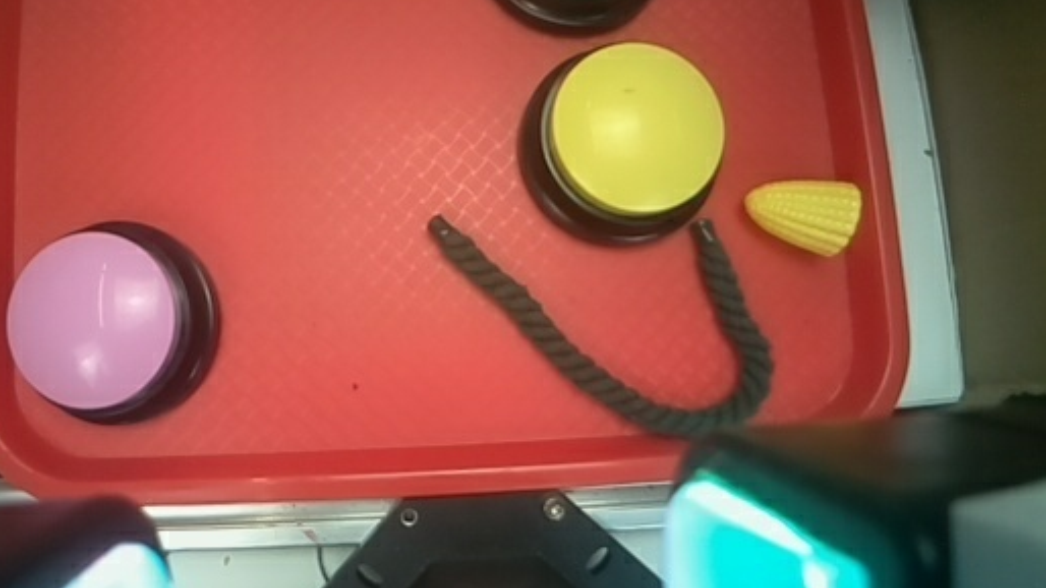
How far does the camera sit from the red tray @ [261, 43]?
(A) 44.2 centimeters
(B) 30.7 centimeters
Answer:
(B) 30.7 centimeters
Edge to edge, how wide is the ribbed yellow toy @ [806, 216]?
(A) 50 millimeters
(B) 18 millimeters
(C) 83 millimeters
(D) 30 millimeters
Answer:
(D) 30 millimeters
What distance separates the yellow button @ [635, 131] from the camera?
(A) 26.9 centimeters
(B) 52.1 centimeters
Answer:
(A) 26.9 centimeters
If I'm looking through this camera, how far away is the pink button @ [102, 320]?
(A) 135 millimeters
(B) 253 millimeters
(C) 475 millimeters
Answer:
(B) 253 millimeters
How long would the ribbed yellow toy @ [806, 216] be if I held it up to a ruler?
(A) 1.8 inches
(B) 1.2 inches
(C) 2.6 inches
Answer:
(A) 1.8 inches
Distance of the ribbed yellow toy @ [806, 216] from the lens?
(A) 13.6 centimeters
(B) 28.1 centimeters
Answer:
(B) 28.1 centimeters
